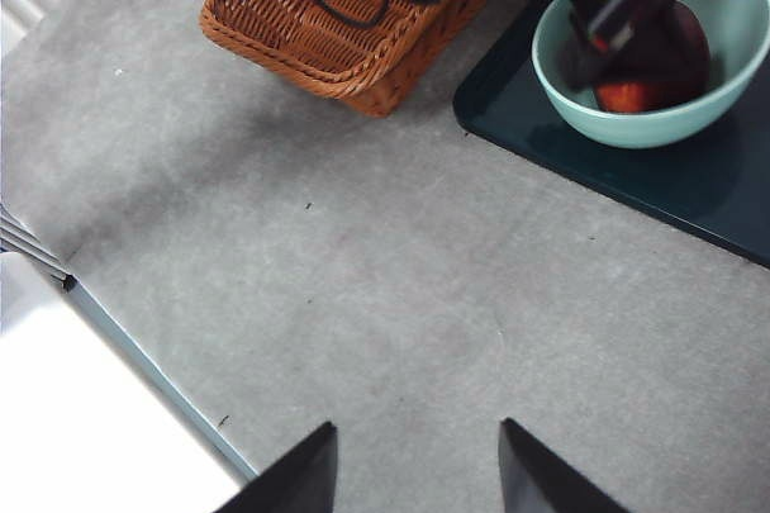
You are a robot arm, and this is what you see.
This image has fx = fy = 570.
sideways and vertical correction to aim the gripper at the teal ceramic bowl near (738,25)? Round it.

right 17 centimeters and up 10 centimeters

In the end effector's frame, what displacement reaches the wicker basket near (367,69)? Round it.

left 3 centimeters, up 8 centimeters and forward 28 centimeters

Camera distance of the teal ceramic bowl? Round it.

31 centimeters

